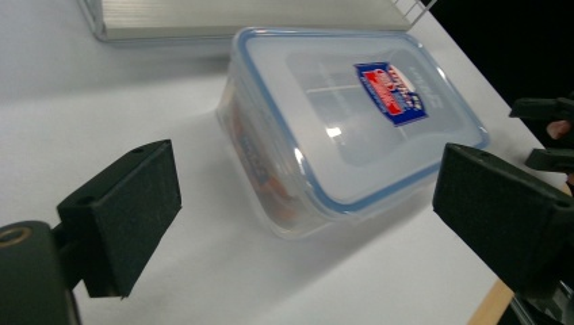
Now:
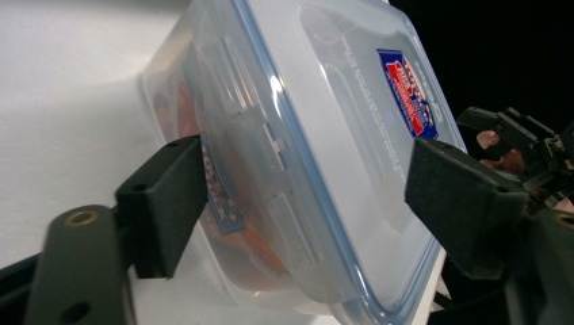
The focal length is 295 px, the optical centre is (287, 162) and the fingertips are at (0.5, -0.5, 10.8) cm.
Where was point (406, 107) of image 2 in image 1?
[382, 97]
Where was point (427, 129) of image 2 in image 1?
[409, 112]
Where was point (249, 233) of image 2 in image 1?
[271, 179]
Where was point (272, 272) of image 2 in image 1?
[285, 201]
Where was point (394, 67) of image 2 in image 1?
[374, 73]
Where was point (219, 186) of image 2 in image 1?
[254, 156]
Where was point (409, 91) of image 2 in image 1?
[390, 87]
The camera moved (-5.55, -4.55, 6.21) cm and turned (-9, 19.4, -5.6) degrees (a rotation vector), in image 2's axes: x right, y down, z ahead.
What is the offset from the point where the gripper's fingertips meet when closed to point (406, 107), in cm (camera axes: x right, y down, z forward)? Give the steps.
Match in image 1: (382, 97)
Lens distortion: small
Without the rotation = (382, 97) rotated by (9, -19.4, 5.6) degrees = (289, 56)
Shift in x = 289 - 406 = -117 px
Pixels from centre = 289 - 287 = 2 px
Depth = (focal length * move right - pixels from centre * move ahead) / shift = (295 * (-5.55) - 2 * 6.21) / (-117) = (-1637.25 - 12.42) / (-117) = -1649.67 / (-117) = 14.1 cm
Right of the camera = (x - centre x) * depth / focal length = (406 - 287) * 14.1 / 295 = 5.7 cm
Down from the camera = (y - centre y) * depth / focal length = (107 - 162) * 14.1 / 295 = -2.6 cm
From the fingertips = (right, down, depth) - fingertips = (5.7, -2.6, 14.1) - (0.5, -0.5, 10.8) = (5.2, -2.1, 3.3) cm
If I closed now, would that point be between the fingertips? no
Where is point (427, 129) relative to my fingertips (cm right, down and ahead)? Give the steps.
Match in image 1: (409, 112)
Lens distortion: small
Without the rotation = (409, 112) rotated by (9, -19.4, 5.6) degrees = (311, 75)
Shift in x = 311 - 427 = -116 px
Pixels from centre = 311 - 287 = 24 px
Depth = (focal length * move right - pixels from centre * move ahead) / shift = (295 * (-5.55) - 24 * 6.21) / (-116) = (-1637.25 - 149.04) / (-116) = -1786.29 / (-116) = 15.4 cm
Right of the camera = (x - centre x) * depth / focal length = (427 - 287) * 15.4 / 295 = 7.3 cm
Down from the camera = (y - centre y) * depth / focal length = (129 - 162) * 15.4 / 295 = -1.7 cm
From the fingertips = (right, down, depth) - fingertips = (7.3, -1.7, 15.4) - (0.5, -0.5, 10.8) = (6.8, -1.2, 4.6) cm
If I closed now, would that point be between the fingertips? no
